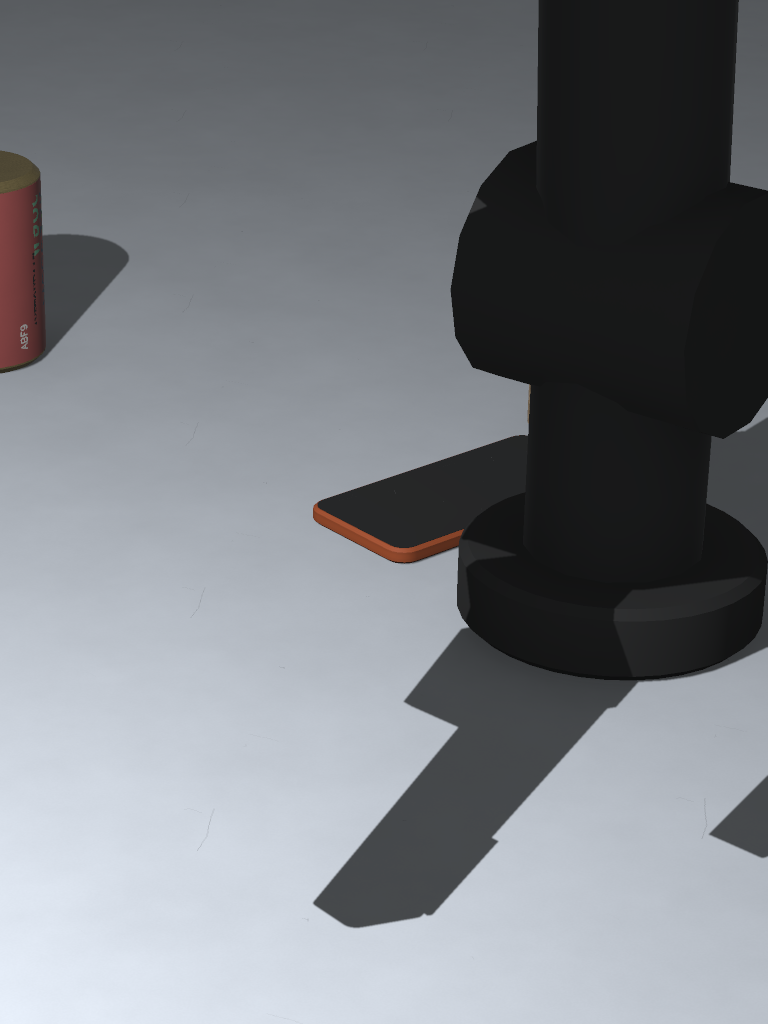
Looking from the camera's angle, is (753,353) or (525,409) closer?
(753,353)

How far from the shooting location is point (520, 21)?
2.203 metres

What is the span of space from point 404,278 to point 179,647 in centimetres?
50.3

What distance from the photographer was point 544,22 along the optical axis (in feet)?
3.549

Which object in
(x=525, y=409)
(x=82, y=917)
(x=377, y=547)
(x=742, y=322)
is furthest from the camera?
(x=525, y=409)

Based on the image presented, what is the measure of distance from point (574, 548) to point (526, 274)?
5.02 inches

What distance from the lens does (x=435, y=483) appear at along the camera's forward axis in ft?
4.329

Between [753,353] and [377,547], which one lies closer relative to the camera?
[753,353]

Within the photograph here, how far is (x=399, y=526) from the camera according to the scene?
1.272 metres

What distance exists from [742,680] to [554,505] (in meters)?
0.113

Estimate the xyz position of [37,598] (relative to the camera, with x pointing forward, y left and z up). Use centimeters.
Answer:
(121.2, 16.0, -4.0)

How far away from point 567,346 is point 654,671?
0.490 ft

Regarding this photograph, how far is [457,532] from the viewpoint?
4.162 ft

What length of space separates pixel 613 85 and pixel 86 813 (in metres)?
0.360

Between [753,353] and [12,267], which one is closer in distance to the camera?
[753,353]

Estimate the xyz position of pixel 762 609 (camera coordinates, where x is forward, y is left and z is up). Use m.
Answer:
(1.189, -0.171, -0.044)

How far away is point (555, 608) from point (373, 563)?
0.138 meters

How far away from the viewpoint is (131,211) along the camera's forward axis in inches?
67.92

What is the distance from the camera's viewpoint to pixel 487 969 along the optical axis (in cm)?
95.0

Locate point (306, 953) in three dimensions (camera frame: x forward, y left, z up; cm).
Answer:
(95.7, 2.8, -16.1)

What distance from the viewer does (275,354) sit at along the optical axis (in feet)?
4.914

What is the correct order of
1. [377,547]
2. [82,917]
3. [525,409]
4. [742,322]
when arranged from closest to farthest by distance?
[82,917] < [742,322] < [377,547] < [525,409]

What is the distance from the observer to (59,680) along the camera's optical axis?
114.1 centimetres
